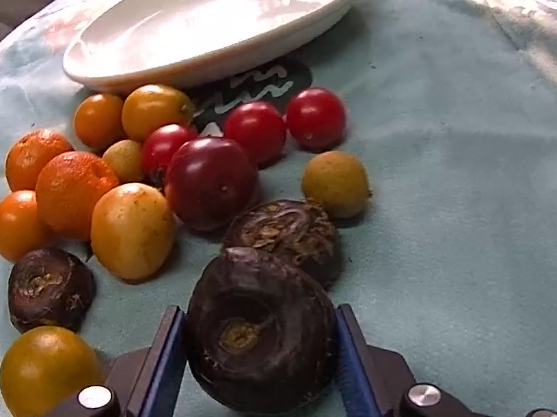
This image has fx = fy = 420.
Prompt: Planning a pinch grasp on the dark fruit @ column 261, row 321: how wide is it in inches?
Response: approximately 1.6 in

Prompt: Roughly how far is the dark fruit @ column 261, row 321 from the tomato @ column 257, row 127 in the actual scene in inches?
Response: approximately 4.2 in

